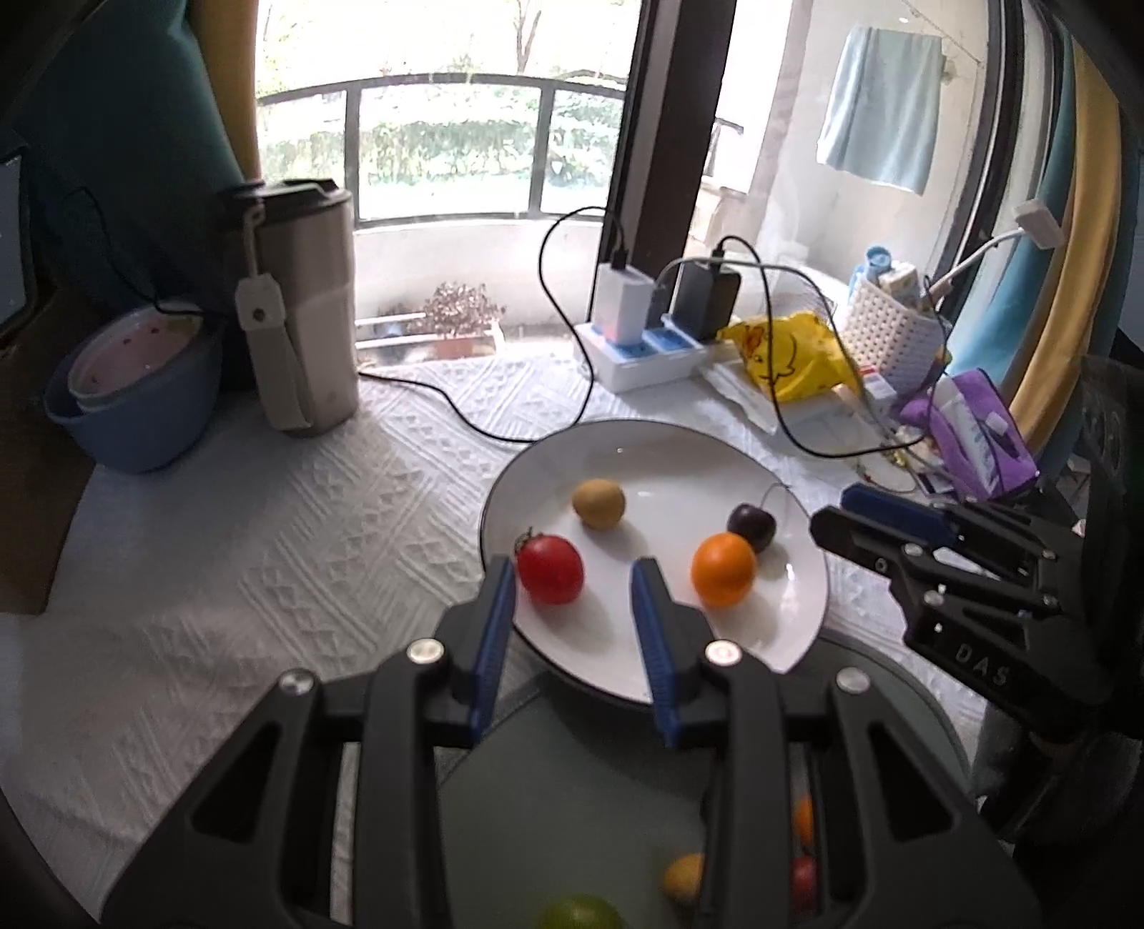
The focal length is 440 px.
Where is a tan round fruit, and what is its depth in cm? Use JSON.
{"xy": [598, 504], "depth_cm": 22.0}
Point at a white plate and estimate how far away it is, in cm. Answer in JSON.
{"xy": [672, 457], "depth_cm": 26.6}
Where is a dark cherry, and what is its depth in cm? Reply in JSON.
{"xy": [751, 527], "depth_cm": 21.6}
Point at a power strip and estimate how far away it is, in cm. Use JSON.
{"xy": [635, 351], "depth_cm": 33.8}
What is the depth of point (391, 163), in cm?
131.0
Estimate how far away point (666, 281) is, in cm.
36.8
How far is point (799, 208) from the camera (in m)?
1.711
